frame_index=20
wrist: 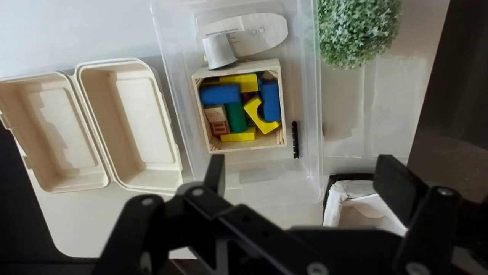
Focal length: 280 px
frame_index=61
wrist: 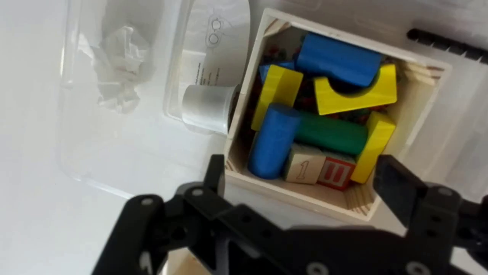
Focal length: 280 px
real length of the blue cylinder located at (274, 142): 0.063 meters
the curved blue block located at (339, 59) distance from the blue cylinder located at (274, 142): 0.082 meters
